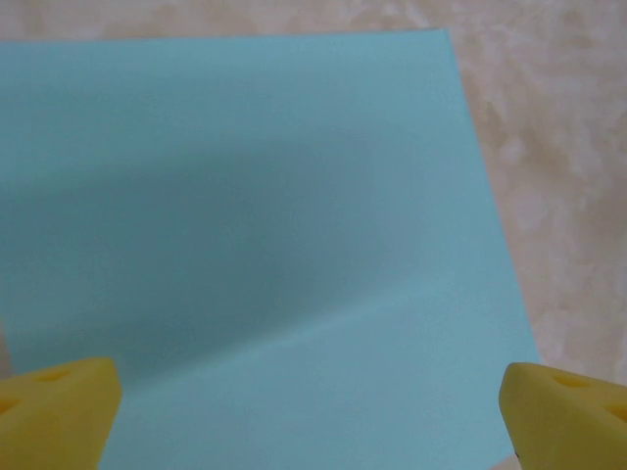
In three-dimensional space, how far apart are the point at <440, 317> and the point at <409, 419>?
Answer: approximately 0.041 meters
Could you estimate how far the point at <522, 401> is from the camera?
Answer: approximately 0.085 meters
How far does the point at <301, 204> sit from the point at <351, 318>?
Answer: approximately 0.046 meters
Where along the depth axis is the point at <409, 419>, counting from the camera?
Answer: approximately 0.146 meters
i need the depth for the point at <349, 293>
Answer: approximately 0.143 meters
